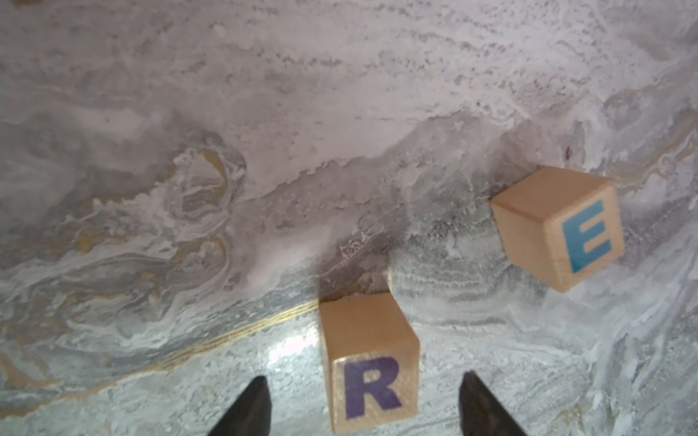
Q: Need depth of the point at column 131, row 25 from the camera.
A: From the lens, the point at column 131, row 25 is about 0.090 metres away.
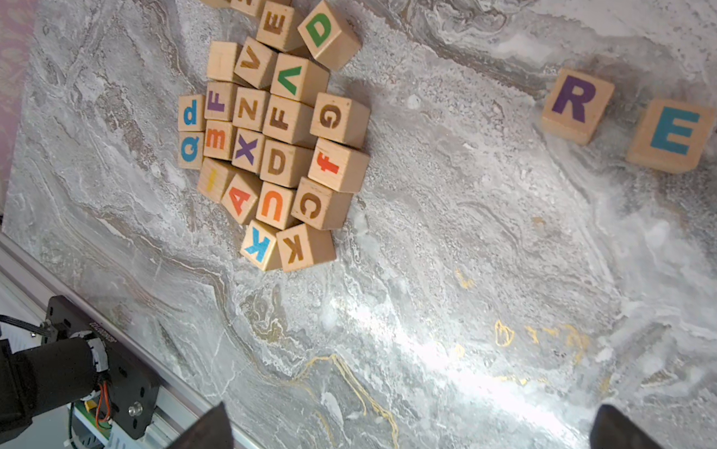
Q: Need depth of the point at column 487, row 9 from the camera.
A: From the lens, the point at column 487, row 9 is about 0.240 metres away.
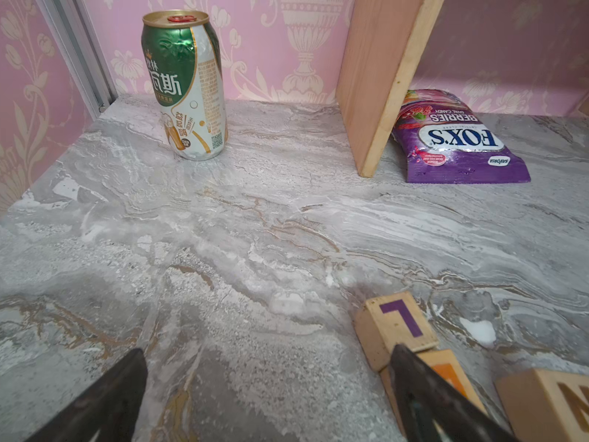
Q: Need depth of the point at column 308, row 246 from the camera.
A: From the lens, the point at column 308, row 246 is about 0.208 metres away.
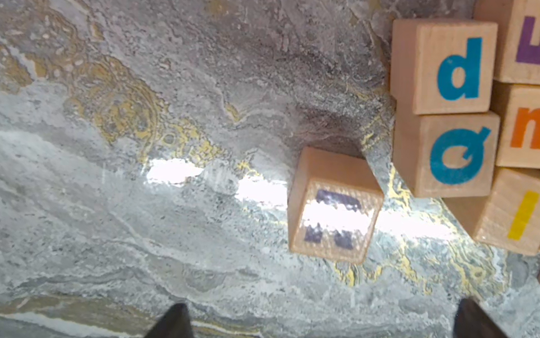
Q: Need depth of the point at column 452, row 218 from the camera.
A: From the lens, the point at column 452, row 218 is about 0.173 metres away.
